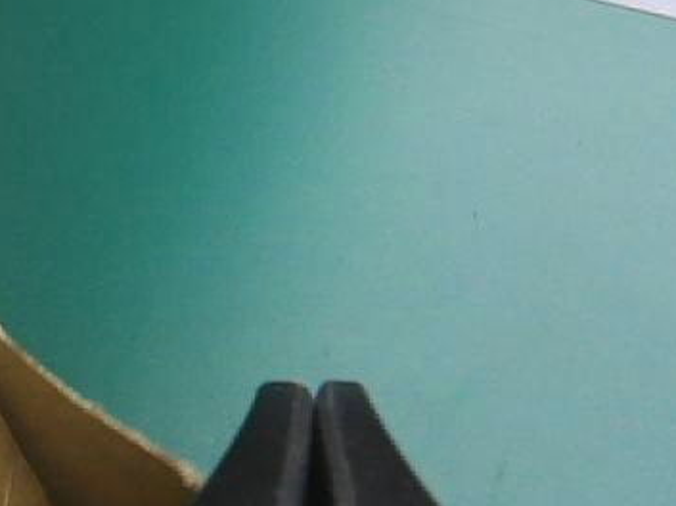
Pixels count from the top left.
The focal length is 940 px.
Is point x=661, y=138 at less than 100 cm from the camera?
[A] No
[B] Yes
[B]
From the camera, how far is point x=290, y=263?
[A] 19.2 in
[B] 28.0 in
[A]
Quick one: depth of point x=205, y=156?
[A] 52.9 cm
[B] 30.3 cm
[A]
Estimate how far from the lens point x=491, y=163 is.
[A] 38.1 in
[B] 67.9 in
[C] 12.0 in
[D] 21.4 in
[D]
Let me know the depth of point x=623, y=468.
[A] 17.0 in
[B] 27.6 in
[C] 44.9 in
[A]
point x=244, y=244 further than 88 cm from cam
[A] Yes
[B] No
[B]
